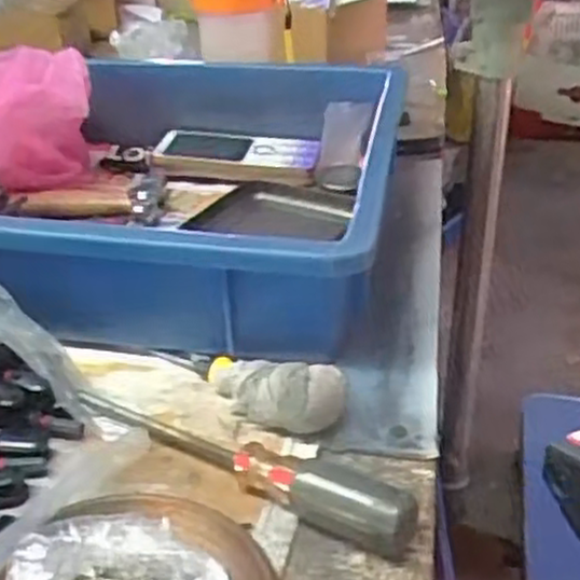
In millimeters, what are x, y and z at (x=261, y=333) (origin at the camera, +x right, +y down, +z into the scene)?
(-14, 22, 428)

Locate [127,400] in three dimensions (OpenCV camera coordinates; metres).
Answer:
(-0.079, 0.053, 0.417)

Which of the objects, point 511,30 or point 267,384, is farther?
point 511,30

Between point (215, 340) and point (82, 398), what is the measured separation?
0.071 metres

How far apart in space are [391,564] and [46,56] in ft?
1.209

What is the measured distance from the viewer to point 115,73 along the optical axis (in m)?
0.627

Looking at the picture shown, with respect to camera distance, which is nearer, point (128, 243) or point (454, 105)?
point (128, 243)

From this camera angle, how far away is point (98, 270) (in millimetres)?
413

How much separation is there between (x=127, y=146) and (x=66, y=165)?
6.6 cm

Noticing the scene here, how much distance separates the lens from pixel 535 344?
154.3 cm

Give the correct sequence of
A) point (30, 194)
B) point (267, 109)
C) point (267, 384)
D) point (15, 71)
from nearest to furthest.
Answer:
point (267, 384)
point (15, 71)
point (30, 194)
point (267, 109)

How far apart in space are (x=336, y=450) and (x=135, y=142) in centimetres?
36.1

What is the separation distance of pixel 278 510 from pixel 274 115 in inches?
14.38

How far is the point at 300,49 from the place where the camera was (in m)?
0.839

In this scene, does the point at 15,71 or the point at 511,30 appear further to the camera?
the point at 511,30

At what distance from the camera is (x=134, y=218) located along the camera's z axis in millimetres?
560

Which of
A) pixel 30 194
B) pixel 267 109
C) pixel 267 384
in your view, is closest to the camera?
pixel 267 384

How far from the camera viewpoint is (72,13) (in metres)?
0.898

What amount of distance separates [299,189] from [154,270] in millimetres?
205

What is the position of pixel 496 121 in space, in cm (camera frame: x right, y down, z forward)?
(20.5, -16.8, 83.0)

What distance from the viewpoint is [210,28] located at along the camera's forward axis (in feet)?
2.336

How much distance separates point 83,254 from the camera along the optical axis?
1.340 feet

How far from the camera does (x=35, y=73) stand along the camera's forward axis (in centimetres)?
50.6
